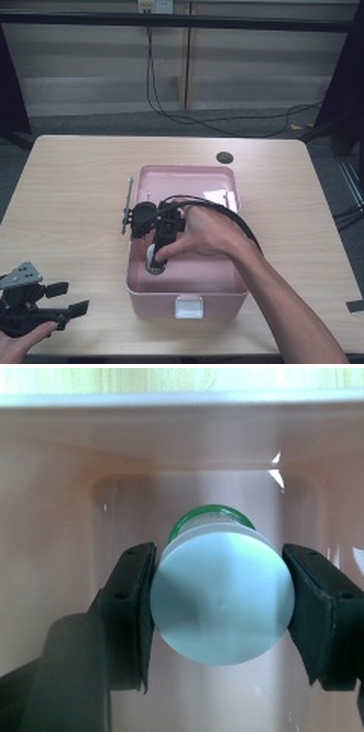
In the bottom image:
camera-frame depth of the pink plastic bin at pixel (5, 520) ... 126 mm.
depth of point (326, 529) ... 202 mm.
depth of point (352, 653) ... 69 mm.
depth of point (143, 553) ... 94 mm.
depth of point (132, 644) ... 72 mm.
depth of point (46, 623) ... 161 mm.
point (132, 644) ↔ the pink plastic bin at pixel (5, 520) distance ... 85 mm.
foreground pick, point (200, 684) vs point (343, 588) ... Point (343, 588).
